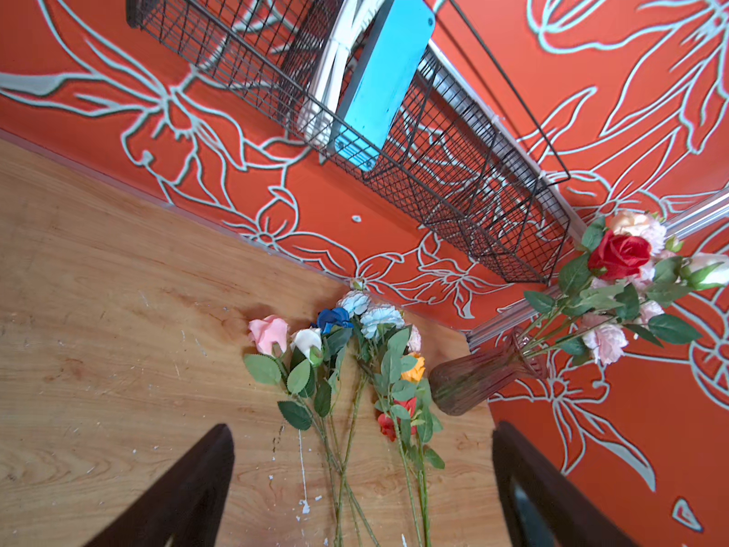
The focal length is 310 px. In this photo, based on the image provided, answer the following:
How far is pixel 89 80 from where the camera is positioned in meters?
0.361

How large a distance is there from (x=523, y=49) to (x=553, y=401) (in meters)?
0.726

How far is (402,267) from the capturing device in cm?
69.4

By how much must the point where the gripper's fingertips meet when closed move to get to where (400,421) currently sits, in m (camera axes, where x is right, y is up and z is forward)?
(0.061, -0.180, 0.420)

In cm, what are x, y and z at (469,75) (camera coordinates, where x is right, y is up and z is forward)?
(14.1, 24.8, 40.6)

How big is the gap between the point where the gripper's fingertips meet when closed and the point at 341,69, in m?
0.284

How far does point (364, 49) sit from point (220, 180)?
0.992 ft

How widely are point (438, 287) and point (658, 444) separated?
502mm

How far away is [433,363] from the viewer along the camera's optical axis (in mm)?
744

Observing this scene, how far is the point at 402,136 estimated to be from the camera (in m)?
0.461

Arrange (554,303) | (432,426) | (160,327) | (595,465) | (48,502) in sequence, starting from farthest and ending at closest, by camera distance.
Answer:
1. (595,465)
2. (432,426)
3. (554,303)
4. (160,327)
5. (48,502)

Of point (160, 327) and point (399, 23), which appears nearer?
point (399, 23)

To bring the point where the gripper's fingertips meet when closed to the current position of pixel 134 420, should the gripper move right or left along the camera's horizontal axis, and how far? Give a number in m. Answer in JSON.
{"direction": "left", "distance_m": 0.237}

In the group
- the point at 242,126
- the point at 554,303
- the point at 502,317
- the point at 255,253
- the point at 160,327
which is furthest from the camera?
the point at 502,317

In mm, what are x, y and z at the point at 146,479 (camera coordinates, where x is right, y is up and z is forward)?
(-215, -188, 305)

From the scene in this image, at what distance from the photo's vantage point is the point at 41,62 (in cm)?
34.1

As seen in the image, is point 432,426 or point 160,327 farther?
point 432,426

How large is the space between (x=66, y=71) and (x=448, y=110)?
474 millimetres

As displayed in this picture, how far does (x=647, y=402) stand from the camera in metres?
0.641

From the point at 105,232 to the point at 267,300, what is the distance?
0.755ft

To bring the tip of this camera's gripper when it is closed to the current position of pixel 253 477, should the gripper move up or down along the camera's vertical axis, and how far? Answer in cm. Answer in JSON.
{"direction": "down", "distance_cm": 17.7}

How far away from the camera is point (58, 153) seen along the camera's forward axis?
413 mm

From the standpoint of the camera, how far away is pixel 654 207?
2.091 feet

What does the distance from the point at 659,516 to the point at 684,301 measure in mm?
387

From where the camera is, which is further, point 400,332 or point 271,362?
point 400,332

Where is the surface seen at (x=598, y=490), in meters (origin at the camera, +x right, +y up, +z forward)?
(0.486, -0.422, 0.660)

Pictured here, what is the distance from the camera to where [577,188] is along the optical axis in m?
0.575
